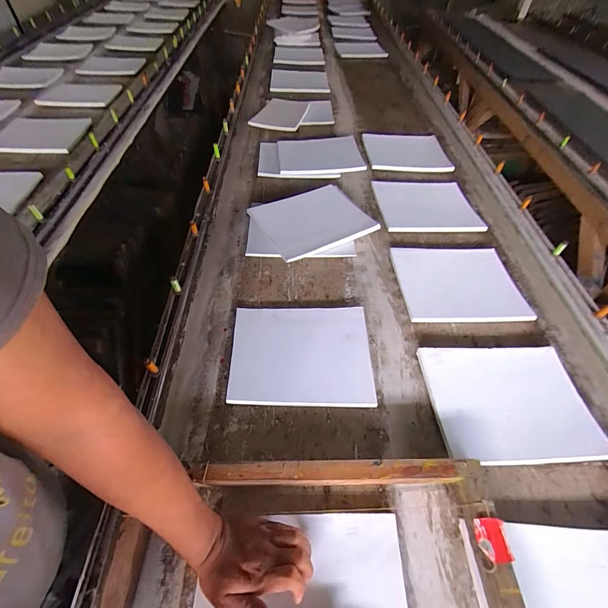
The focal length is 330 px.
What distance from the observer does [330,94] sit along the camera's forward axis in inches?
52.58

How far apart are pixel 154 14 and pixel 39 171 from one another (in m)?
1.372

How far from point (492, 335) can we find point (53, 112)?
5.058ft

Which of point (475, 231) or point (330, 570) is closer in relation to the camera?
point (330, 570)

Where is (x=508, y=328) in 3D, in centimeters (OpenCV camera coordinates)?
(43.4, 5.1, 69.9)

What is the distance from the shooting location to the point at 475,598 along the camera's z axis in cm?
43.2

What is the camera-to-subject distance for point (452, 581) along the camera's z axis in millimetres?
444

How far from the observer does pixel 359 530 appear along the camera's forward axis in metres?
0.467

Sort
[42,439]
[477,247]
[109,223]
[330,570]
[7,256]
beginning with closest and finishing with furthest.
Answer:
[7,256]
[42,439]
[330,570]
[477,247]
[109,223]

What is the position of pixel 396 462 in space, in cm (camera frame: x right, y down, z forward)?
(13.8, 23.6, 49.1)

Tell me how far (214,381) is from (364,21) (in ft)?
7.039

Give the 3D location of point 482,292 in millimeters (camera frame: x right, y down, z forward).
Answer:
(404, -26, 745)

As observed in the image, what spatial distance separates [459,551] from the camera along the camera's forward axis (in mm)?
465

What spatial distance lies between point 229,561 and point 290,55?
185.4cm

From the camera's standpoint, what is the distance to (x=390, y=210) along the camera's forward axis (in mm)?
1037

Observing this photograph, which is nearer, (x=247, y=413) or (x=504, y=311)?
(x=247, y=413)

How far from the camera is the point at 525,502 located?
0.501 metres

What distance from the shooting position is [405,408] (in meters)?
0.591

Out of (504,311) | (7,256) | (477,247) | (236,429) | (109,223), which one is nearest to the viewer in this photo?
(7,256)

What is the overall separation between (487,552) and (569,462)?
0.761 feet

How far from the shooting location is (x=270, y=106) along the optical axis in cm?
123.8

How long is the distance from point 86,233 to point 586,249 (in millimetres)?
1839

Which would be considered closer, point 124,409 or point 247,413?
point 124,409
